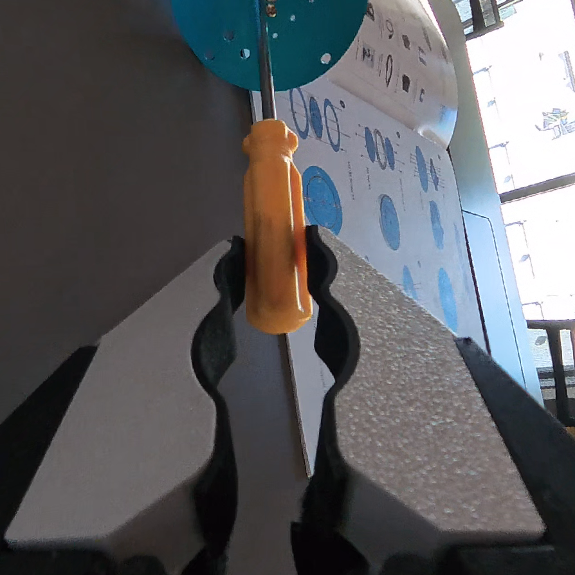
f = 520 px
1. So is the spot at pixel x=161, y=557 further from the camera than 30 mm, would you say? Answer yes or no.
Yes
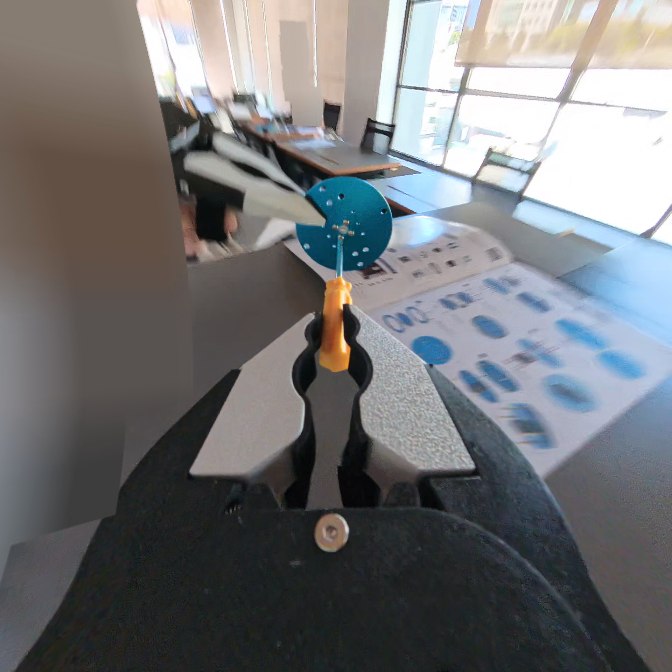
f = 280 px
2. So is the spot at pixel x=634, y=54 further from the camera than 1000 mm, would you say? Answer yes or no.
Yes
